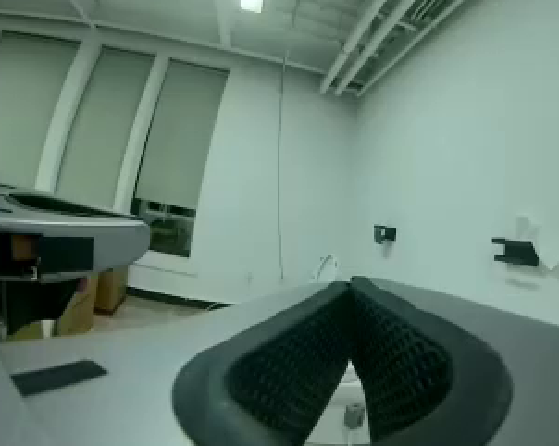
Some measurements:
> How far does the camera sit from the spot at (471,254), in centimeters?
116.9 centimeters
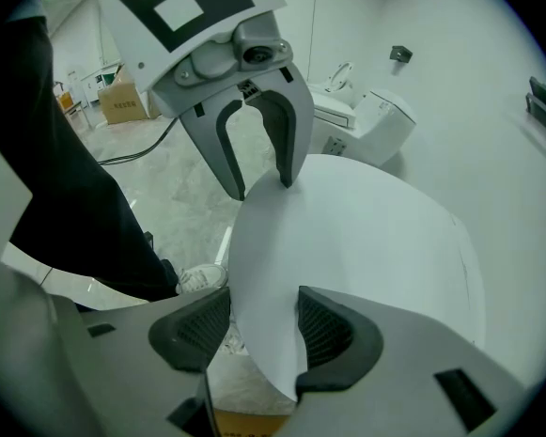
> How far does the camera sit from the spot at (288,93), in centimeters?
9.8 centimeters
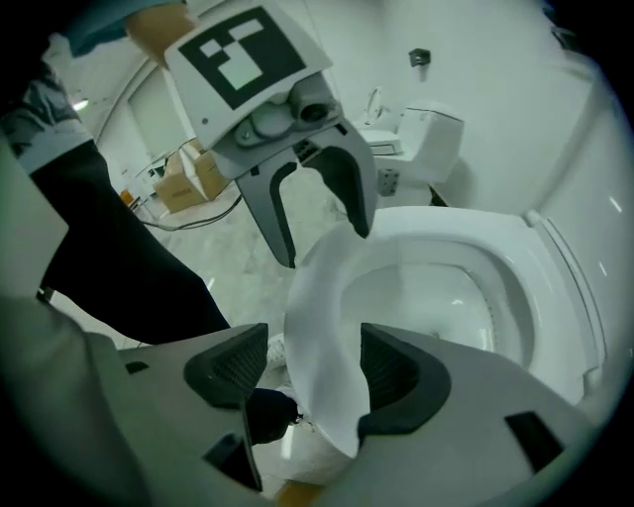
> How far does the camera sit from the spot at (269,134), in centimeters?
8.0 centimeters
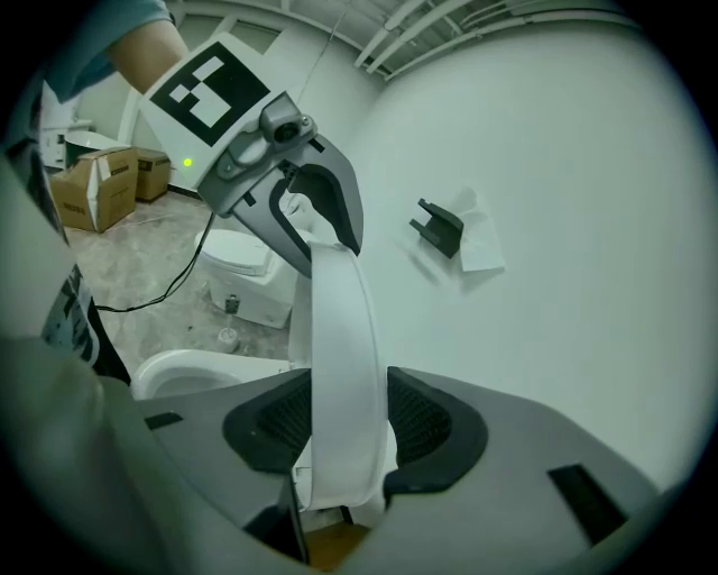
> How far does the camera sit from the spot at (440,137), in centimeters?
55.8 centimeters
